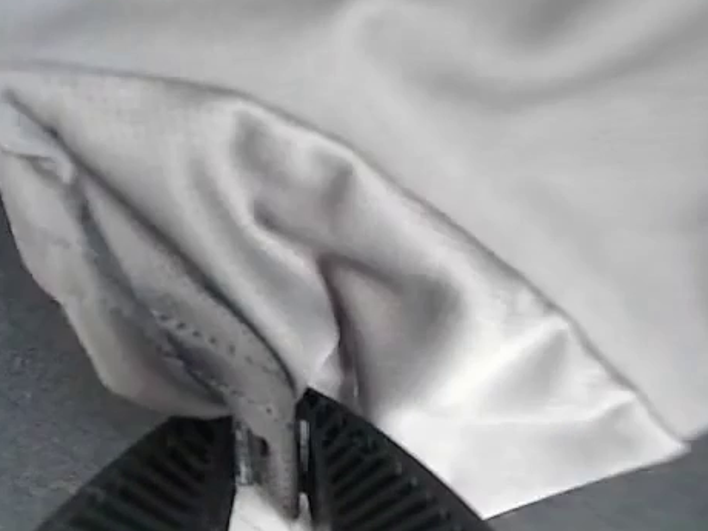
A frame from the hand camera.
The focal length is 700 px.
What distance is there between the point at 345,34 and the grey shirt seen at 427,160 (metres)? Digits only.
0.028
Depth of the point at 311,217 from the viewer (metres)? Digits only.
0.137
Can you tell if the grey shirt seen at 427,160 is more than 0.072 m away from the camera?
yes
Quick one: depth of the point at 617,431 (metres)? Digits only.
0.166
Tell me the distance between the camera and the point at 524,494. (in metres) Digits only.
0.178
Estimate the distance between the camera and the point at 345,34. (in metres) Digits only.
0.119
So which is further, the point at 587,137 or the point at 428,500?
point at 587,137
